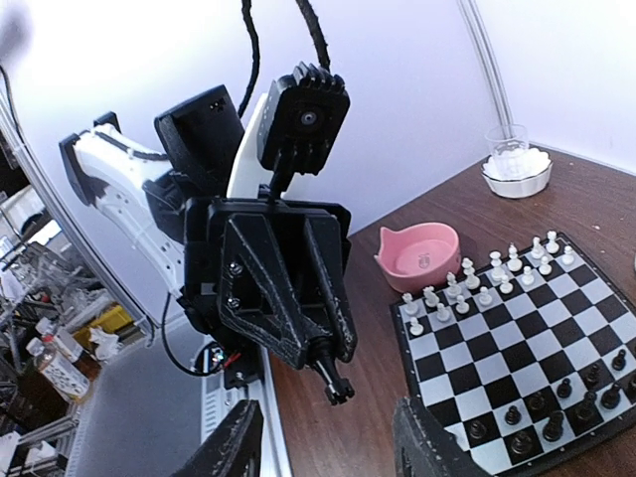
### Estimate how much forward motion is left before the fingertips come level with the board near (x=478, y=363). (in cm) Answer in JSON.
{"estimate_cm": 17.5}

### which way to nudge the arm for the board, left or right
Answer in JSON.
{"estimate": "right"}

